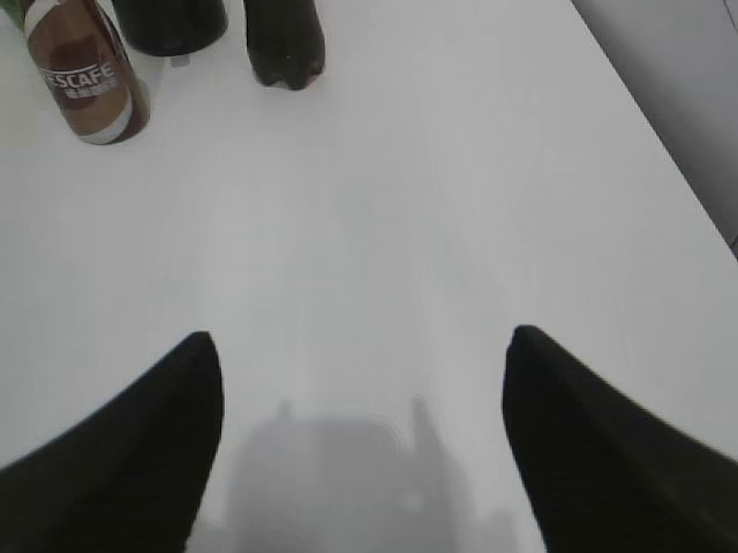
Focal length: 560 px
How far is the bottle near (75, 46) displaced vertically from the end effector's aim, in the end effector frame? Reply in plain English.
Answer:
The bottle near (75, 46) is 48 mm up.
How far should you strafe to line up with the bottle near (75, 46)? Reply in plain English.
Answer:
Roughly 159 mm to the left for the bottle near (75, 46).
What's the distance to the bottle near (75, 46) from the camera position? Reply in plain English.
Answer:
321 mm from the camera.
